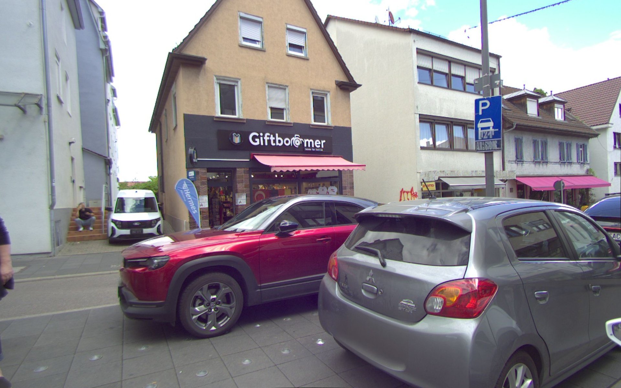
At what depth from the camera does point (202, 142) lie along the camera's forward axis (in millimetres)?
11369

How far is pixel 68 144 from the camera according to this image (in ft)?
43.7

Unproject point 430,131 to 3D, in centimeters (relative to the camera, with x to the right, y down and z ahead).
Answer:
(670, -354, 1812)

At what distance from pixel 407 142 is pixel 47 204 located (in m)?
15.6

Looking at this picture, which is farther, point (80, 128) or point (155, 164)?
point (155, 164)

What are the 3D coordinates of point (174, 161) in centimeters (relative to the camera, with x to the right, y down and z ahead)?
(-571, -137, 1312)

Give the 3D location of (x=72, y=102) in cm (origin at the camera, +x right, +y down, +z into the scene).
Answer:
(-1152, -435, 1524)

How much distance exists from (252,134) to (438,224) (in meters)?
10.9

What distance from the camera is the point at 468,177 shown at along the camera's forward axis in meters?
17.2

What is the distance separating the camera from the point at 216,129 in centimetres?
1166

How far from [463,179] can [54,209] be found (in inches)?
683

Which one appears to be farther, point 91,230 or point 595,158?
point 595,158

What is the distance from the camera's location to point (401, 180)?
17935mm

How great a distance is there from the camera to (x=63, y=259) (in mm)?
8358

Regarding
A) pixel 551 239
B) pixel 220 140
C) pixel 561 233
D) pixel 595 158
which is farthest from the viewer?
pixel 595 158

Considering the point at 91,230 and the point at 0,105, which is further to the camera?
the point at 91,230

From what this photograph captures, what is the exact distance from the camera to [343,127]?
14.7 m

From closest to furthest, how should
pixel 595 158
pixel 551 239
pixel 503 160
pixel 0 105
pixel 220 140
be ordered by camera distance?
pixel 551 239 → pixel 0 105 → pixel 220 140 → pixel 503 160 → pixel 595 158

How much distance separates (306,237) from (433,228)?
214 cm

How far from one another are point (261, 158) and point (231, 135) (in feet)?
4.58

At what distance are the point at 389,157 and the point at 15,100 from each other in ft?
52.7

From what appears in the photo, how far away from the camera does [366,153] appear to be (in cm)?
2045

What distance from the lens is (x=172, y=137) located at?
13.3m
